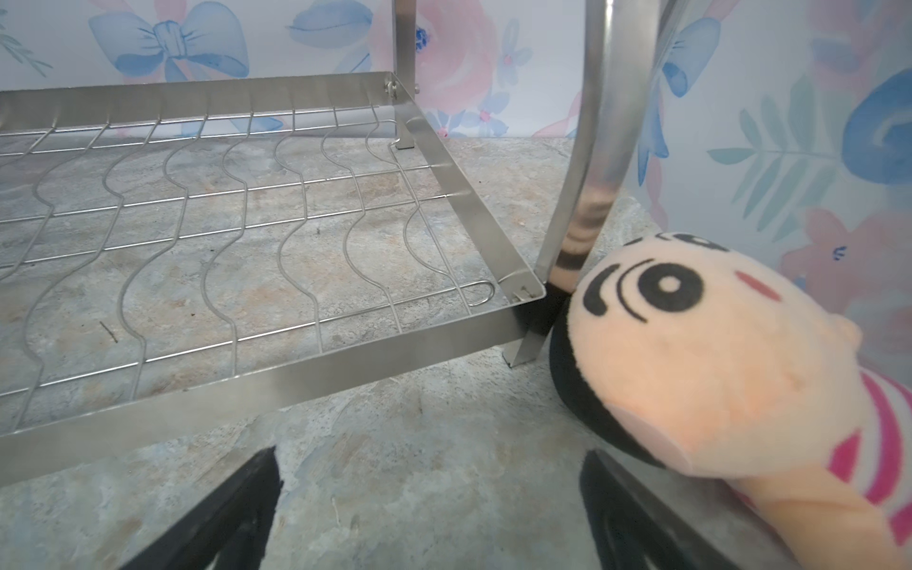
Hit the dish rack at (251, 256) sideways toward the nearest side edge of the frame. Which way is that, left or right? Format: JSON -> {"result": "left"}
If every pixel's x were replaced by width minus x, which side would the pink plush doll at (704, 365) land on, right or left? Format: JSON -> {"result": "left"}
